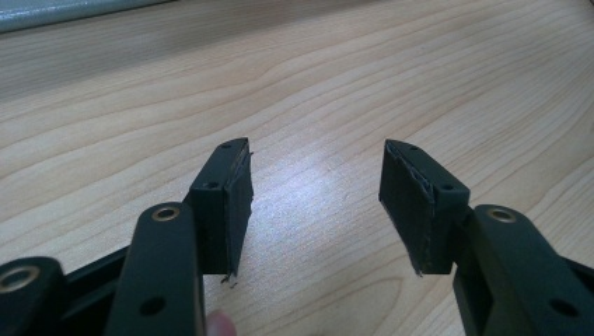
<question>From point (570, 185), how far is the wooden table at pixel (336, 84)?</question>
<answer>It comes to 14 centimeters.</answer>
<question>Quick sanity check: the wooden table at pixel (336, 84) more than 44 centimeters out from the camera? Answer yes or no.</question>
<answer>no</answer>
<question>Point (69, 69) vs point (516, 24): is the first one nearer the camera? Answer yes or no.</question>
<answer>yes</answer>
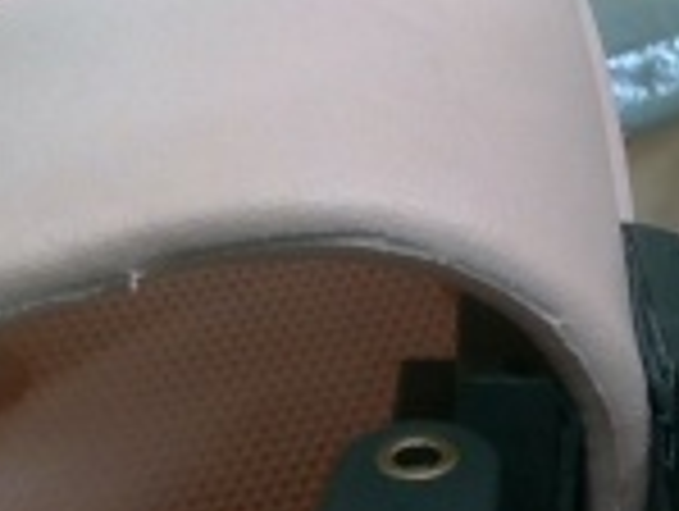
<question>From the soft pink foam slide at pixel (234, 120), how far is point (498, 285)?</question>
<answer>It comes to 3 centimeters.</answer>
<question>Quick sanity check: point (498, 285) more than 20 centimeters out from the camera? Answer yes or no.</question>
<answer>no</answer>
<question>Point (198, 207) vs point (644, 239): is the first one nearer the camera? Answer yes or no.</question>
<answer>yes</answer>
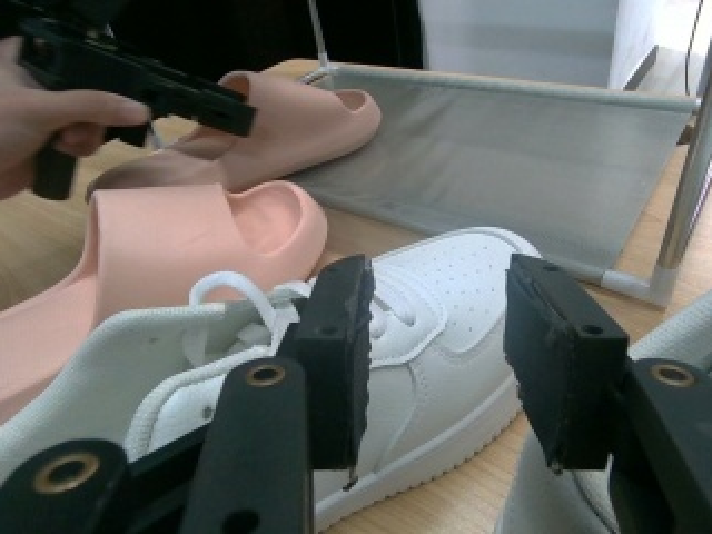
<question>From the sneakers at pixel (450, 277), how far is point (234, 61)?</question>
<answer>It comes to 145 centimeters.</answer>
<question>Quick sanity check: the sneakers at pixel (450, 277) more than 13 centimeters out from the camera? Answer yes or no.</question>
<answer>yes</answer>
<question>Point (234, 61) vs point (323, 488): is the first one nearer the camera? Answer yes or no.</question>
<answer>no</answer>
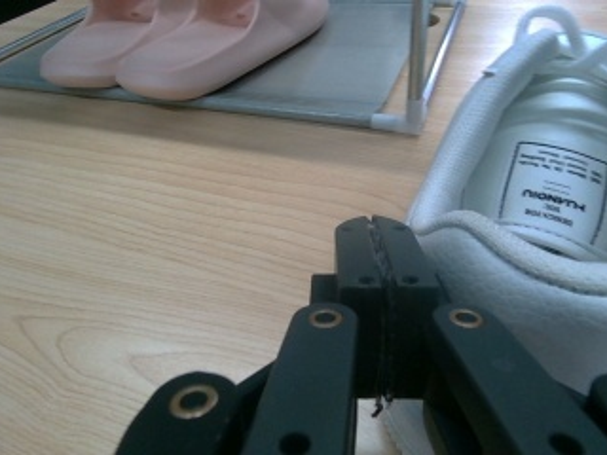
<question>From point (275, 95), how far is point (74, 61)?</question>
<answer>It comes to 17 centimeters.</answer>
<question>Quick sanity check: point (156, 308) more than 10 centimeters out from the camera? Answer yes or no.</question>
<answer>yes</answer>
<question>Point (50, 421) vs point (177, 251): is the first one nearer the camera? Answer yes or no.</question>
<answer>yes</answer>
